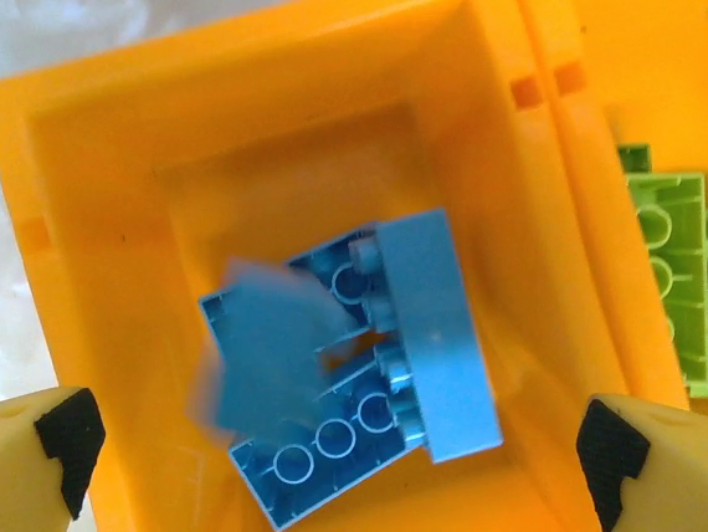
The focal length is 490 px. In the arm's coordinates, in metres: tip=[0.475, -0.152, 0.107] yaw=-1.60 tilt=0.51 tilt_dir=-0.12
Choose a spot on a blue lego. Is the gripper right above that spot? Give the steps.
Blue lego: at (293, 476)
Going straight down, the gripper lands at: (325, 342)
Error right in the picture ≈ -0.010 m
Error up in the picture ≈ -0.036 m
Picture right, in the arm's axes = (cos(yaw), sin(yaw)) = (cos(-1.60), sin(-1.60)) = (-0.029, -1.000)
Picture up, in the arm's axes = (-sin(yaw), cos(yaw)) = (1.000, -0.029)
Move = error right · picture right + error up · picture up = -0.010 · (-0.029, -1.000) + (-0.036) · (1.000, -0.029) = (-0.036, 0.011) m
Goal = tip + move = (0.475, -0.152) + (-0.036, 0.011) = (0.439, -0.141) m
Length of the move = √((-0.036)² + 0.011²) = 0.038 m
Lined up (within 0.02 m)? 0.038 ≥ 0.02, so no
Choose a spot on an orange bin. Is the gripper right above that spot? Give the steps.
Orange bin: at (389, 96)
Going straight down, the gripper lands at: (325, 342)
Error right in the picture ≈ 0.021 m
Error up in the picture ≈ 0.088 m
Picture right, in the arm's axes = (cos(yaw), sin(yaw)) = (cos(-1.60), sin(-1.60)) = (-0.029, -1.000)
Picture up, in the arm's axes = (-sin(yaw), cos(yaw)) = (1.000, -0.029)
Move = error right · picture right + error up · picture up = 0.021 · (-0.029, -1.000) + 0.088 · (1.000, -0.029) = (0.087, -0.024) m
Goal = tip + move = (0.475, -0.152) + (0.087, -0.024) = (0.562, -0.176) m
Length of the move = √(0.087² + (-0.024)²) = 0.090 m
Lined up (within 0.02 m)? 0.090 ≥ 0.02, so no
